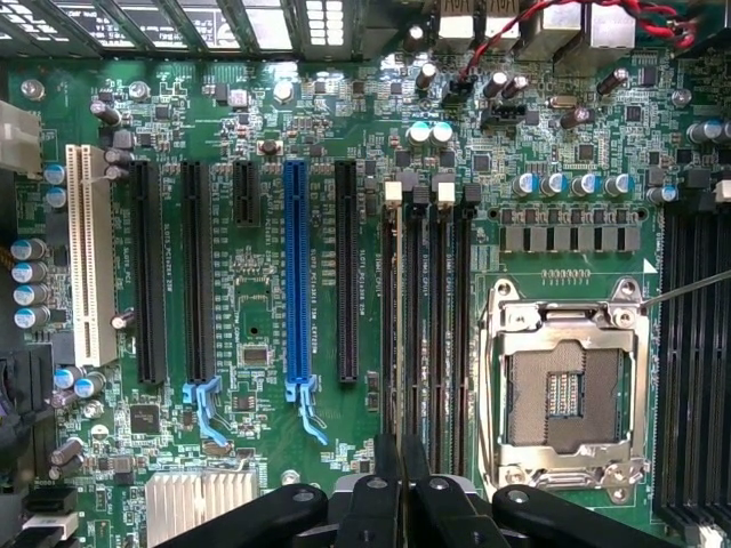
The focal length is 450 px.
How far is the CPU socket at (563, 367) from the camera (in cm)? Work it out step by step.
Real size ≈ 8.4 cm
Edges: (563, 301), (563, 489)
Apparent size = 489 - 301 = 188 px
Depth = focal length * real size / apparent size = 450 * 8.4 / 188 = 20.1 cm
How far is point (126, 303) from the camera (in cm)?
18.8
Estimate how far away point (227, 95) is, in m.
0.19
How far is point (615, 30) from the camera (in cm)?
16.2
